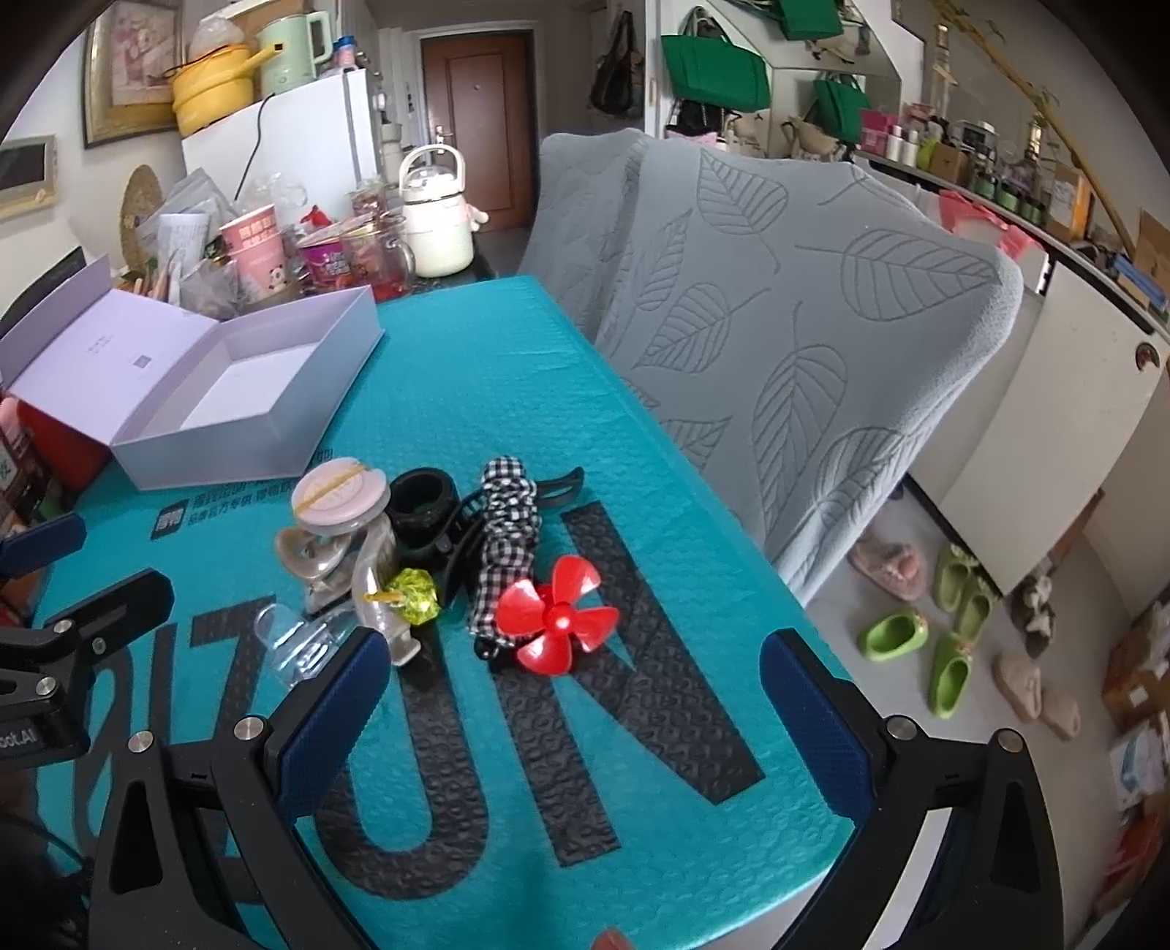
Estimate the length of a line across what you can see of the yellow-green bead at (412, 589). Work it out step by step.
Actual span ≈ 2.6 cm
Opposite edges: (403, 570), (428, 621)
Span in the image = √((428 - 403)² + (621 - 570)²) = 57 px
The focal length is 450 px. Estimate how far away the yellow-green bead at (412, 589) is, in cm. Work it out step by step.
Depth = focal length · actual span / span in the image = 450 · 2.6 / 57 = 20.5 cm
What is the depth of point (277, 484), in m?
0.28
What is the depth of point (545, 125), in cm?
272.7
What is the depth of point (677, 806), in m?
0.14
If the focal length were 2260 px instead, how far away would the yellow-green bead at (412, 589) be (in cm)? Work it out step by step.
Depth = focal length · actual span / span in the image = 2260 · 2.6 / 57 = 103.1 cm
